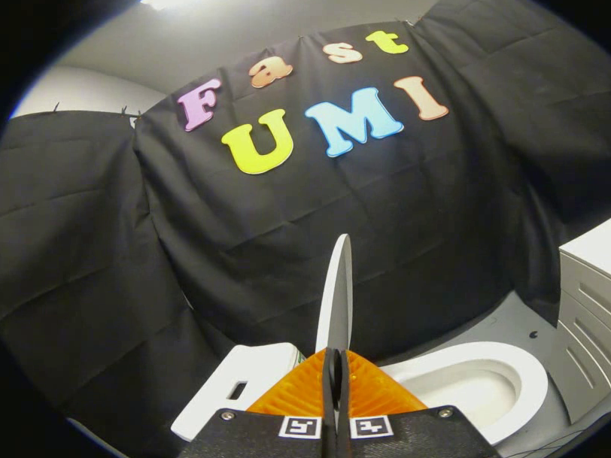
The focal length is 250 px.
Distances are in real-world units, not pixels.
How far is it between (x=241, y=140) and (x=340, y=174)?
488mm

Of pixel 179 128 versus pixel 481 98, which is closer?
pixel 481 98

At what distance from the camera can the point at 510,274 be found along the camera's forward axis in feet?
3.000

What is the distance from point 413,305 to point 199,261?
0.964 m

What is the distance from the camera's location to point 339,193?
96.6 cm

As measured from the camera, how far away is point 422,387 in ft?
1.212

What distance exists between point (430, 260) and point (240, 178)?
35.48 inches

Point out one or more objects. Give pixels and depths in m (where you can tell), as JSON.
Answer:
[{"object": "open white oval toilet bowl", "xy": [515, 374], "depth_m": 0.243}, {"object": "thin white plastic toilet lid", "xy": [338, 298]}]

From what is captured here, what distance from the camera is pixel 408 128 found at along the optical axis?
0.931 metres

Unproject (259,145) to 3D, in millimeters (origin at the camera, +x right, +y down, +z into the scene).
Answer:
(-213, -422, 1023)

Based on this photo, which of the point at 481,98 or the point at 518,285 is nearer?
the point at 481,98

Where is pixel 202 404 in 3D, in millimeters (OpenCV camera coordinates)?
(-202, 341, 298)

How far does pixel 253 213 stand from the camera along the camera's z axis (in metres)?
1.007

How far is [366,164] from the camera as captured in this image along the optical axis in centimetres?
95.3

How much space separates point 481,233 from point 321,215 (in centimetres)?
74.0

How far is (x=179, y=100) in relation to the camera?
1.077m

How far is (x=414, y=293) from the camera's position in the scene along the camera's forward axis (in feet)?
3.101
